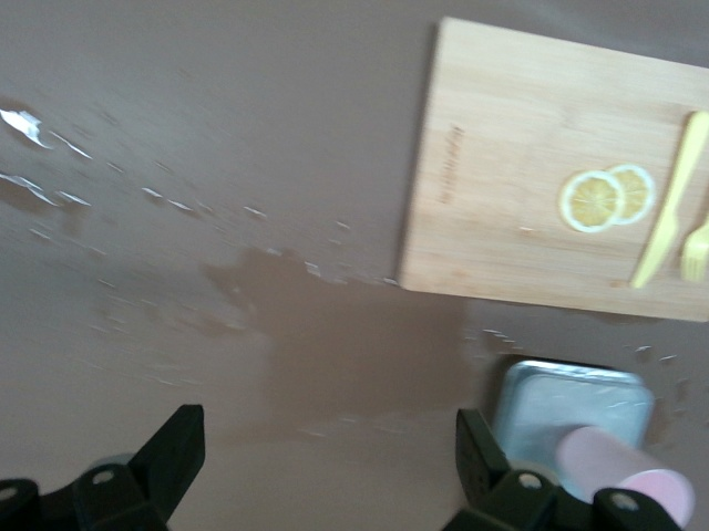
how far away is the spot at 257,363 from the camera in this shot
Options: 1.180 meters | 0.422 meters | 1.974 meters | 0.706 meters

0.422 meters

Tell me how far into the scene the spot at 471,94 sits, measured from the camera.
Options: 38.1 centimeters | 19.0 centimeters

38.1 centimeters

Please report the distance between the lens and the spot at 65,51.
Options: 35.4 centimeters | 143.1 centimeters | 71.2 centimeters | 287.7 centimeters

35.4 centimeters

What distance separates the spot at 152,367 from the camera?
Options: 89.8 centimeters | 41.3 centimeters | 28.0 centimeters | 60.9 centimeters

41.3 centimeters

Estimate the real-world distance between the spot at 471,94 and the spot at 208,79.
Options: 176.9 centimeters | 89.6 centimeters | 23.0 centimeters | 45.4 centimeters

23.0 centimeters

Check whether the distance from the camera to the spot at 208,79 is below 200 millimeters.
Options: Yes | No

No

